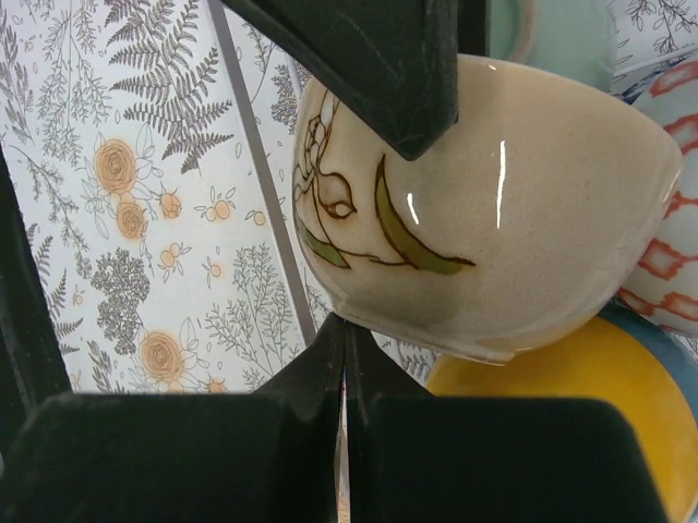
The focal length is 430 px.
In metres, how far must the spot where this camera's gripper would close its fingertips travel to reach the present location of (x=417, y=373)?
0.127

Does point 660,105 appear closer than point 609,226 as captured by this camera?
No

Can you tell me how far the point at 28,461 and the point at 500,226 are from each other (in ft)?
0.291

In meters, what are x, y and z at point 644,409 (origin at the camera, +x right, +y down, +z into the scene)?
(0.106, 0.051, 0.152)

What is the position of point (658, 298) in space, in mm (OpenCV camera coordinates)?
(114, 12, 156)

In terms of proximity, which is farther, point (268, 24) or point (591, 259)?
point (591, 259)

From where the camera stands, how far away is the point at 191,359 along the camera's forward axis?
317mm

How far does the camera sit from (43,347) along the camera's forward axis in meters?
0.372

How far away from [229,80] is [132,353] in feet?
0.724

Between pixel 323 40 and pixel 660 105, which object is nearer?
pixel 323 40

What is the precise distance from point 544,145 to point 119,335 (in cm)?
34.5

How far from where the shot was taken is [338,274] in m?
0.115

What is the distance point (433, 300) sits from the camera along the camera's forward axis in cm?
10.7

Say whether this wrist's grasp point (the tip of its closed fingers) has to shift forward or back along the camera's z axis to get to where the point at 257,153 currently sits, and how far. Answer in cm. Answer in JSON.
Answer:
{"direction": "forward", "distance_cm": 12.6}

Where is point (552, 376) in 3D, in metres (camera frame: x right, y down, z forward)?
(0.080, 0.043, 0.167)

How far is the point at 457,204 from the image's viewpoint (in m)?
0.095

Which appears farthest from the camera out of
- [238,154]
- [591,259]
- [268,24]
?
[238,154]

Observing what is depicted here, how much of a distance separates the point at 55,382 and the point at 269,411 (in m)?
0.432

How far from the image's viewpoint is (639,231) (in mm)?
100

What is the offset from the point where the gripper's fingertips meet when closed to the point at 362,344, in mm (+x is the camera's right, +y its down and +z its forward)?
(5, 1, -40)

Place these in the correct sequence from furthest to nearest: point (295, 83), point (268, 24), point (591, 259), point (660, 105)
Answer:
point (295, 83) → point (660, 105) → point (591, 259) → point (268, 24)

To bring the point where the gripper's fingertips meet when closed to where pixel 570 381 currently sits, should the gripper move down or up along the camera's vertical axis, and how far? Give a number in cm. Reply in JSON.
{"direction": "down", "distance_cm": 2.5}

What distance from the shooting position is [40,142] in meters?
0.338

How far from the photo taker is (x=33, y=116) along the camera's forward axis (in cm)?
33.7

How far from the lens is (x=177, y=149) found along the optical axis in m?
0.296

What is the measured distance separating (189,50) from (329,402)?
0.286m

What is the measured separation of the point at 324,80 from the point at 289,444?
6.5 centimetres
